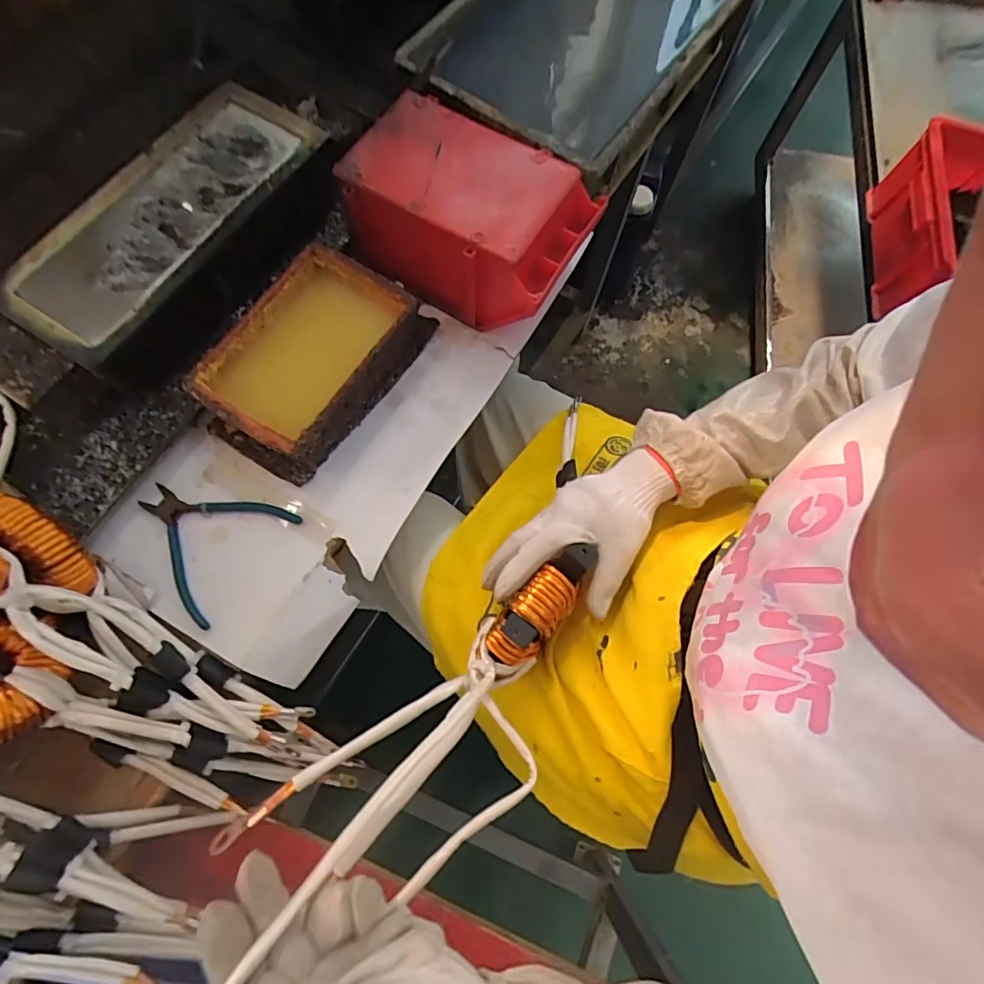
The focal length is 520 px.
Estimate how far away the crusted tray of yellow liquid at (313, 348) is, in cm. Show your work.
Edges: (384, 277), (233, 447)
Physical span ≈ 22.9 cm
Span in pixels = √((384 - 233)² + (447 - 277)²) = 227 px
Distance = focal length × physical span / span in pixels = 520 × 22.9 / 227 = 52.5 cm
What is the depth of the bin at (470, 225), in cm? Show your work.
Edges: (353, 145), (562, 271)
Physical span ≈ 25.4 cm
Span in pixels = √((562 - 353)² + (271 - 145)²) = 244 px
Distance = focal length × physical span / span in pixels = 520 × 25.4 / 244 = 54.1 cm
